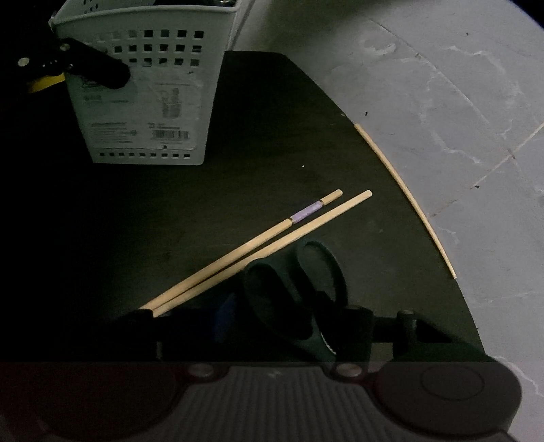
* **nearest pick (the spot at (x=182, y=116), the spot at (x=448, y=298)):** the spot at (x=182, y=116)
* **d(the spot at (x=318, y=236), the spot at (x=448, y=298)):** 18.0 cm
* **lens-to-spot at (x=154, y=310) distance:** 14.6 cm
